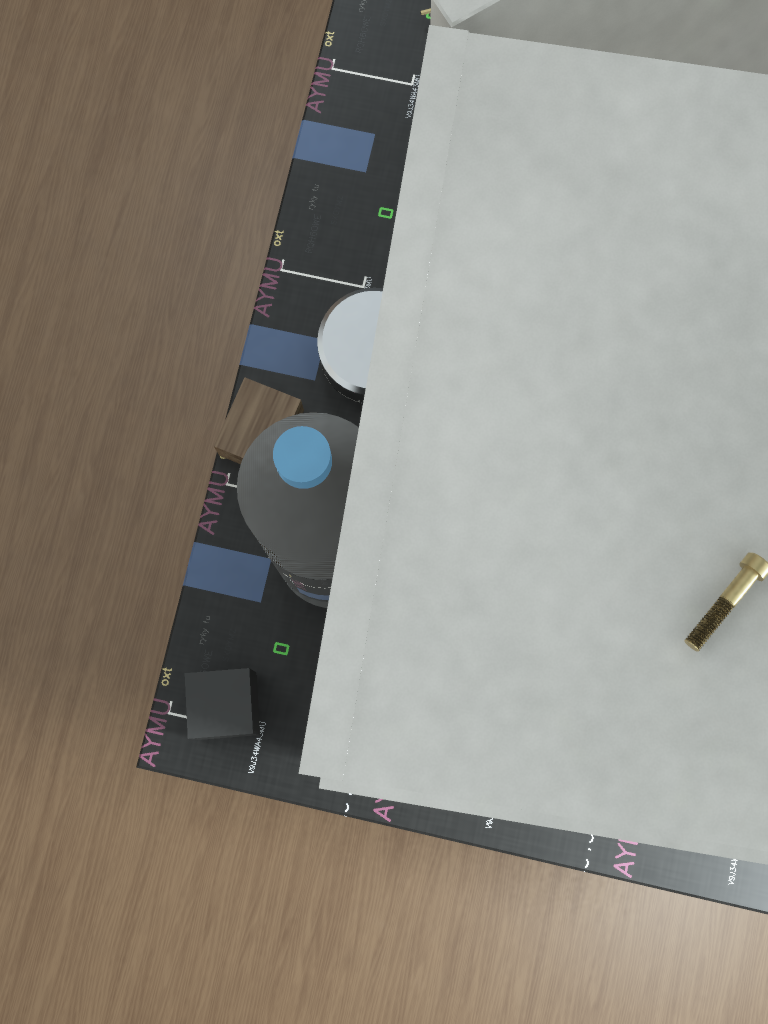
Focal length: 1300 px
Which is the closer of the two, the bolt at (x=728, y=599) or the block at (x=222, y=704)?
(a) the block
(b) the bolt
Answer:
(b) the bolt
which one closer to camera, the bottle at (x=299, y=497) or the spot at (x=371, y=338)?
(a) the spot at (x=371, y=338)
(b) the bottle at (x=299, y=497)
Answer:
(b) the bottle at (x=299, y=497)
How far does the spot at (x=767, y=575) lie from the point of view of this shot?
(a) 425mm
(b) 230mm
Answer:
(a) 425mm
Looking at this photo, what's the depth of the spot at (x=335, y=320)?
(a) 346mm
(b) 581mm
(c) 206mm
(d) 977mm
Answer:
(d) 977mm
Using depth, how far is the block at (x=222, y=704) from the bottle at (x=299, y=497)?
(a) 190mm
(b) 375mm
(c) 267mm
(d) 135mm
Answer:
(c) 267mm
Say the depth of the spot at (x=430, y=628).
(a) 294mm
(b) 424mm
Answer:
(b) 424mm
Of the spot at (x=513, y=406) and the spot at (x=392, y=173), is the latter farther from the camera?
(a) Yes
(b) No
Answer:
(a) Yes
